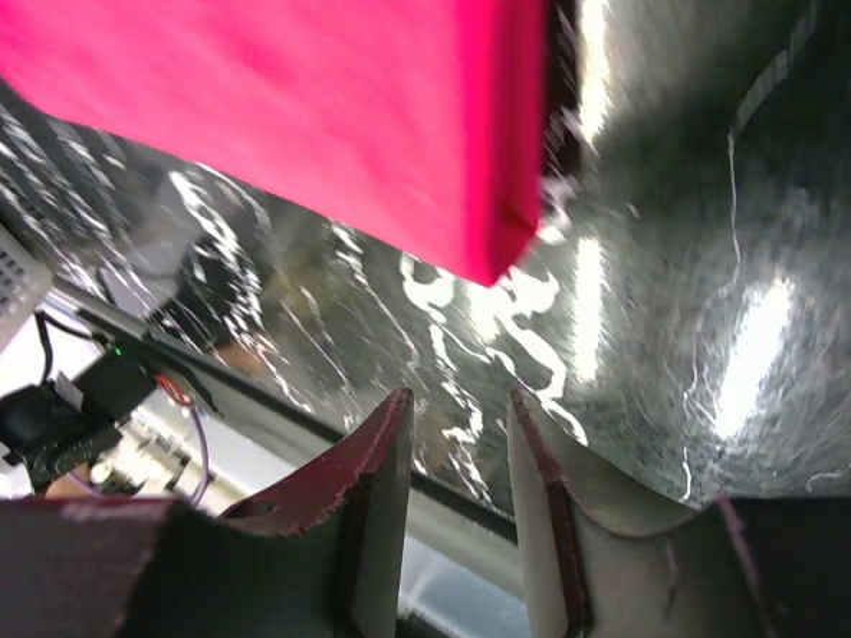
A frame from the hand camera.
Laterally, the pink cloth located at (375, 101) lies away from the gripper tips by two centimetres to the left.
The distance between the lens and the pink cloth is thirteen centimetres.
